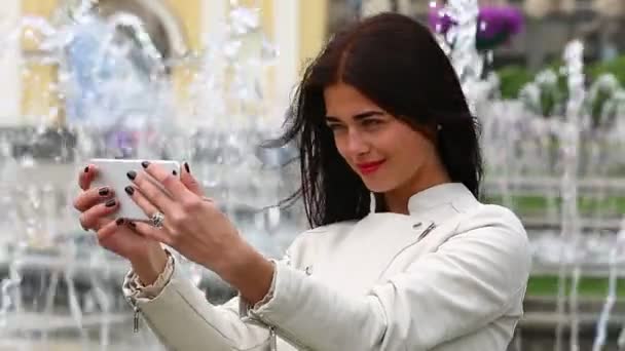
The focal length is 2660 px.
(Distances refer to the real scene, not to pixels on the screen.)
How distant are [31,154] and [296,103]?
2195cm

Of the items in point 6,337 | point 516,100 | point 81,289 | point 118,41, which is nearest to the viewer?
point 6,337

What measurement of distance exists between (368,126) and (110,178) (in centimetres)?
34

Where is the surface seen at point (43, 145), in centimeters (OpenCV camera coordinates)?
(-273, -31, 2702)

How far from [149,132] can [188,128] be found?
154 centimetres

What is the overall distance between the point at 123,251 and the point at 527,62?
53012mm

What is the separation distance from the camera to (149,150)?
70.5 feet

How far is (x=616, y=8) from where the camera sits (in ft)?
174

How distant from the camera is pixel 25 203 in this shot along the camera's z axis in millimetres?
19747

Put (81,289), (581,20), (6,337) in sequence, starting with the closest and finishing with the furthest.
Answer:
(6,337) → (81,289) → (581,20)

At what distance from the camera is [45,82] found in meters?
34.2

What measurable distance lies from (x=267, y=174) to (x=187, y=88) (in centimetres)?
987

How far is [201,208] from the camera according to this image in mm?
2391

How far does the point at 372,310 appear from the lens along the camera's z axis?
262 centimetres

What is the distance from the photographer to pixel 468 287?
2.76 m

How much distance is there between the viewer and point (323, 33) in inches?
1310

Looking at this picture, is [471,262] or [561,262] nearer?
[471,262]

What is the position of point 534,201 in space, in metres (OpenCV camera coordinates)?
(1.99, 0.24, 23.91)

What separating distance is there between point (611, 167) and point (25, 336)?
70.2 ft

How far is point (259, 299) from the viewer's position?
2.50m

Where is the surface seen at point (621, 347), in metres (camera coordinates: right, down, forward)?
(1.31, 0.73, 11.34)

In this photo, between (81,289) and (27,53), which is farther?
(27,53)

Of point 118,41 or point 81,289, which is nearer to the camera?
point 81,289
